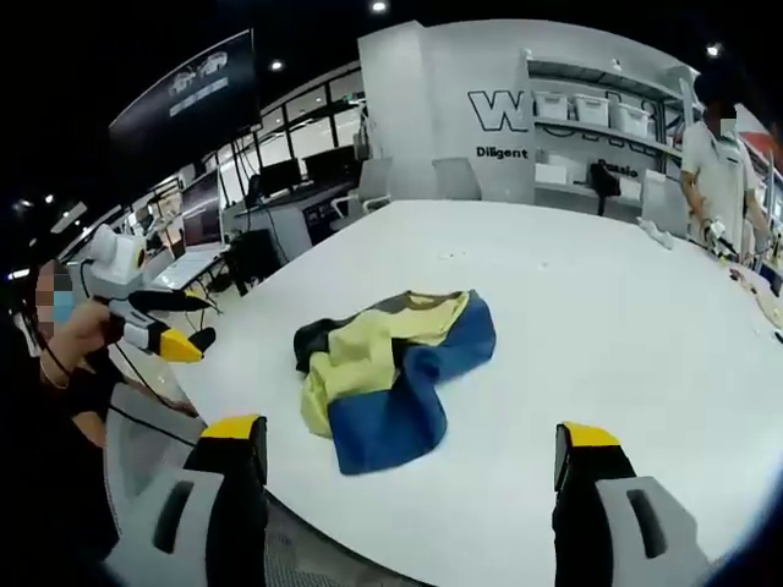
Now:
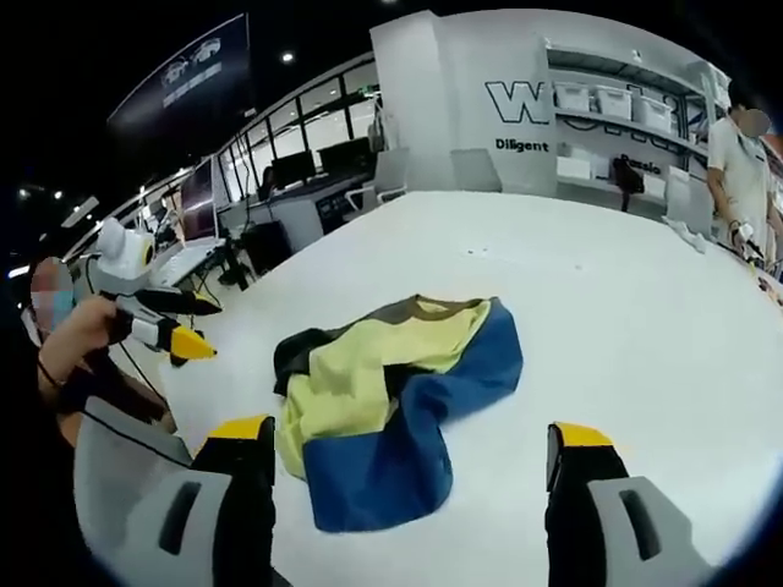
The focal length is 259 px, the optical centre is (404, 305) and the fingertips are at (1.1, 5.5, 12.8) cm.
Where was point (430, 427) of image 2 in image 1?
[427, 385]
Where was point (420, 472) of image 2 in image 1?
[421, 418]
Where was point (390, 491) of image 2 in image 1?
[399, 434]
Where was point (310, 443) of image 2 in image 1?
[333, 402]
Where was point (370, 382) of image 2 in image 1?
[382, 349]
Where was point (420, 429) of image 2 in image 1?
[419, 387]
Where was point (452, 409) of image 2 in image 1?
[443, 371]
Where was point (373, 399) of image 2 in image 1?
[384, 364]
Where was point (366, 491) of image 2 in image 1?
[380, 435]
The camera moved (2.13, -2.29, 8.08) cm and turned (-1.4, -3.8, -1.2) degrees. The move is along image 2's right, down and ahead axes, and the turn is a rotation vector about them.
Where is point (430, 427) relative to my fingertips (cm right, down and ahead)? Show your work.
In image 1: (427, 385)
Lens distortion: too large to triangulate
Depth ≈ 21.2 cm
Right of the camera ≈ 2.3 cm
Down from the camera ≈ 11.0 cm
From the fingertips = (right, down, depth) − fingertips = (2.3, 11.0, 21.2) − (1.1, 5.5, 12.8) = (1.2, 5.5, 8.4) cm
Would closing now pinch that exact spot? no
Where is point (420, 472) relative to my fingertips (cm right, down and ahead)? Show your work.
In image 1: (421, 418)
Lens distortion: too large to triangulate
Depth ≈ 18.2 cm
Right of the camera ≈ 1.3 cm
Down from the camera ≈ 13.9 cm
From the fingertips = (right, down, depth) − fingertips = (1.3, 13.9, 18.2) − (1.1, 5.5, 12.8) = (0.2, 8.4, 5.4) cm
Would closing now pinch that exact spot? no
